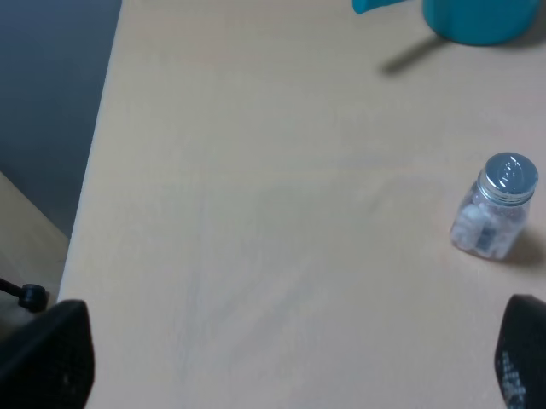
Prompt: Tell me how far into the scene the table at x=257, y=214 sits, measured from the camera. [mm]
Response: About 436mm.

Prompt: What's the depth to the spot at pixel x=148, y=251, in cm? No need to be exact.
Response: About 42cm.

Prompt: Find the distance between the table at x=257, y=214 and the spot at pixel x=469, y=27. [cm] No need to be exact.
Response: About 29cm.

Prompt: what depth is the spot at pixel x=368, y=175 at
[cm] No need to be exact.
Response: About 45cm.

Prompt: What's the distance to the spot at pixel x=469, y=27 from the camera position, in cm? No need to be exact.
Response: About 52cm.

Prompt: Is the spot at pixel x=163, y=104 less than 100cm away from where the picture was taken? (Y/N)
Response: Y.

